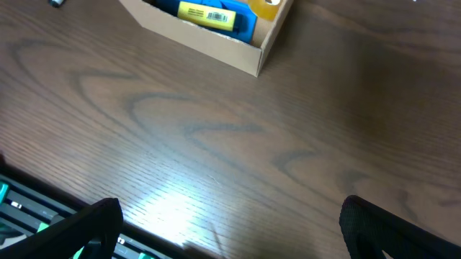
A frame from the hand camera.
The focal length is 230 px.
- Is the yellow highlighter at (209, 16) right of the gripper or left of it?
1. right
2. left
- 2. left
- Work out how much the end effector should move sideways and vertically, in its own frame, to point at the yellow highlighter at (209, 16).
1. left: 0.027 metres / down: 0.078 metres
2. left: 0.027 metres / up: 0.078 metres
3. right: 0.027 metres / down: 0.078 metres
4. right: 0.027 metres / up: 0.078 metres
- 2. left: 0.027 metres / up: 0.078 metres
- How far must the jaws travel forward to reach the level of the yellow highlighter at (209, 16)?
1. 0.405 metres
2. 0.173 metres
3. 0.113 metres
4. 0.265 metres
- 4. 0.265 metres
